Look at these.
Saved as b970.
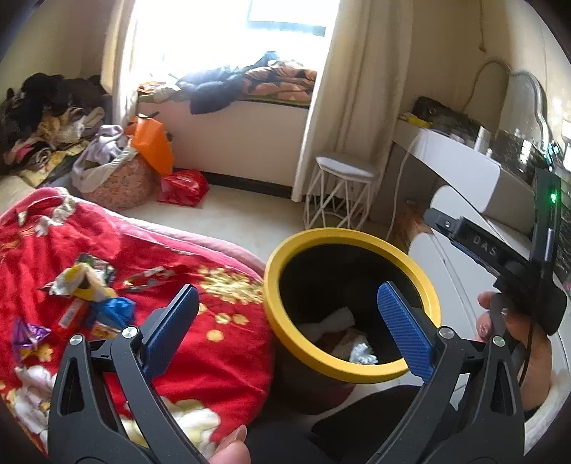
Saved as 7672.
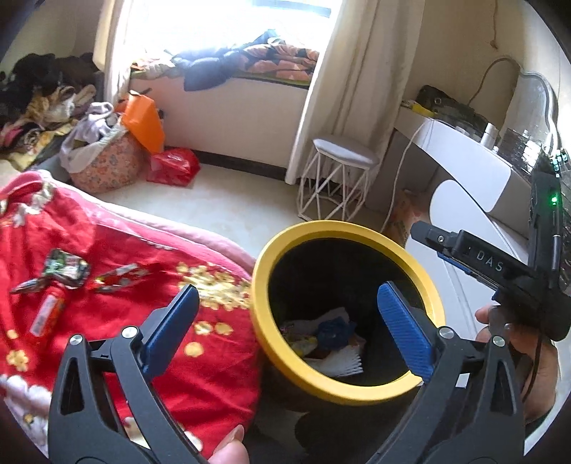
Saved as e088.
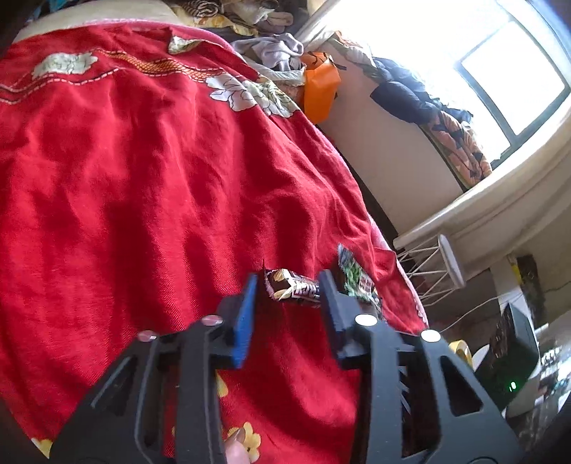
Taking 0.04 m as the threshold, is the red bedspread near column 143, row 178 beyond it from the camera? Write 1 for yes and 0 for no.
1
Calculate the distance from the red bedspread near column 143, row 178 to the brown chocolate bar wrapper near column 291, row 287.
0.108 m
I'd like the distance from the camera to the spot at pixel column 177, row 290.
0.096 m
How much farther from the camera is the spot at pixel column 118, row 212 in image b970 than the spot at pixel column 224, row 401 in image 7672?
0.976 m
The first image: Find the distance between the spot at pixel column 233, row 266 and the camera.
0.323 m
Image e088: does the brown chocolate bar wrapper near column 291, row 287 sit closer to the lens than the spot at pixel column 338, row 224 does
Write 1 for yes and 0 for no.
1
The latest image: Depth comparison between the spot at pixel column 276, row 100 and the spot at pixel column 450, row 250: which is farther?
the spot at pixel column 450, row 250
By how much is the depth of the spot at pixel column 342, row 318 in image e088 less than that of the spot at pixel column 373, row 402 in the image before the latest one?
0.063 m
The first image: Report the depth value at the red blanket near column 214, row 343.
0.203 m
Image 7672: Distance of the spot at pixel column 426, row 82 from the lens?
0.893 m
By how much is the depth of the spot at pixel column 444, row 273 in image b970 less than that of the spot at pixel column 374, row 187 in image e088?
0.869 m
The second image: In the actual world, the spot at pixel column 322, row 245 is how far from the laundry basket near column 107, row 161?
1.314 m
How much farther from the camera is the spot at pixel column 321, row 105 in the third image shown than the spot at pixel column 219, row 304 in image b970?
0.936 m
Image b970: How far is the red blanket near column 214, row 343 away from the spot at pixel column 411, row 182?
1.437 m
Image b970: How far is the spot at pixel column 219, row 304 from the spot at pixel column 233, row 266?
0.081 m
